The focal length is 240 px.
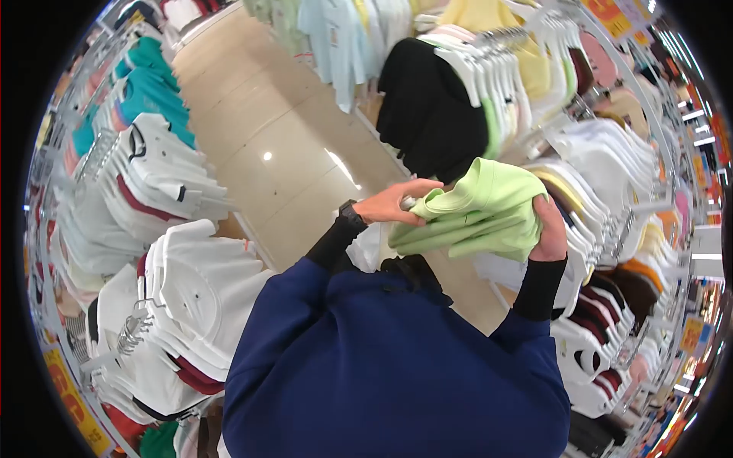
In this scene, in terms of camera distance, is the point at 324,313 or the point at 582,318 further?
the point at 582,318

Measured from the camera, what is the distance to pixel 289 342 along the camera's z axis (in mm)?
289

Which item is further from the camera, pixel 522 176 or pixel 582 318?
pixel 582 318

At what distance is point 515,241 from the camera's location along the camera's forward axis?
0.24 metres

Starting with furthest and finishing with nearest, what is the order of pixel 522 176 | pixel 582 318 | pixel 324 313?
pixel 582 318 > pixel 324 313 > pixel 522 176

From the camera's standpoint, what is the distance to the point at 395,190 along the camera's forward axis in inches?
16.04

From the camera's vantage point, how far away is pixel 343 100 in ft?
3.11

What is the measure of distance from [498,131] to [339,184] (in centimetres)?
128.1

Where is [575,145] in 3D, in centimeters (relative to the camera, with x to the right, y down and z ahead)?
(52.6, -25.2, 44.5)

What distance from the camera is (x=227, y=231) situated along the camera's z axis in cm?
128.2

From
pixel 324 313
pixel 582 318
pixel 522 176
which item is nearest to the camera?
pixel 522 176

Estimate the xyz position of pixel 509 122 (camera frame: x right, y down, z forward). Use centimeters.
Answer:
(32.8, -29.9, 49.5)

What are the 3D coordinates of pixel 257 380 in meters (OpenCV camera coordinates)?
(-0.143, 0.163, 0.200)

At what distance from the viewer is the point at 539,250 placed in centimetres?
25.7

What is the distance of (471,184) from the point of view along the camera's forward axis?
0.22 meters

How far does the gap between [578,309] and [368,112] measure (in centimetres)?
140.5

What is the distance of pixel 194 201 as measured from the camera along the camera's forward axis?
2.003ft

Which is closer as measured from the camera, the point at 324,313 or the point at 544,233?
the point at 544,233

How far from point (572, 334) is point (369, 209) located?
857mm

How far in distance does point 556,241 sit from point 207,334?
2.184 feet

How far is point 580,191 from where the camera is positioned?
1.597ft

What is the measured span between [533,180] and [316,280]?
369mm

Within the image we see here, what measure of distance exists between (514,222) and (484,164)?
69 mm
